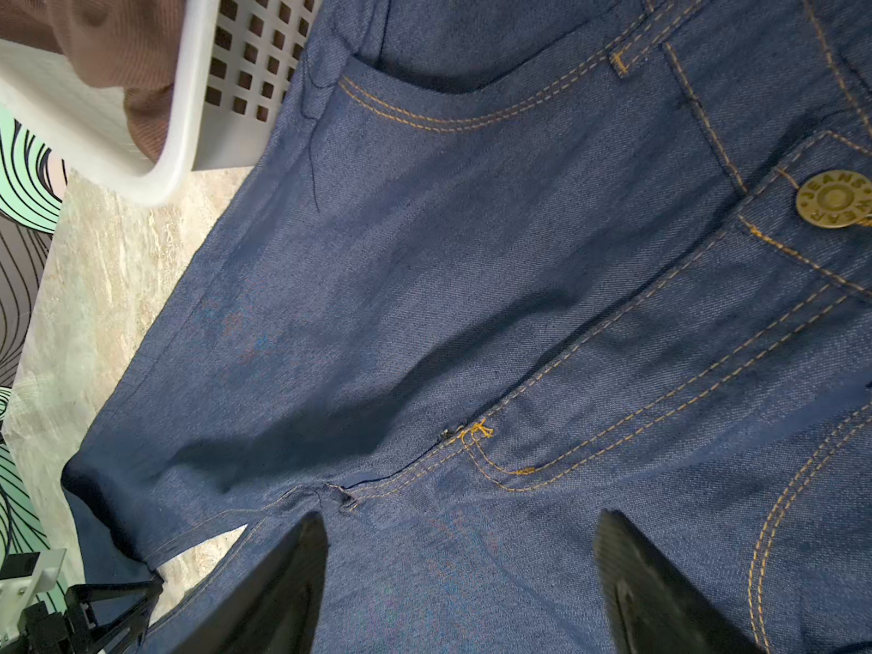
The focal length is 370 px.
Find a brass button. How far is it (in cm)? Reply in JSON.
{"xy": [836, 196], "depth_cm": 13.3}
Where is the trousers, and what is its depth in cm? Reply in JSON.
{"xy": [516, 312], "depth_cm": 19.7}
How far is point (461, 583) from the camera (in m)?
0.234
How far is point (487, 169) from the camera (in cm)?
19.7
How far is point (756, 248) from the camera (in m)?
0.146
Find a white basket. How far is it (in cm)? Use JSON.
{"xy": [244, 39], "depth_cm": 15.8}
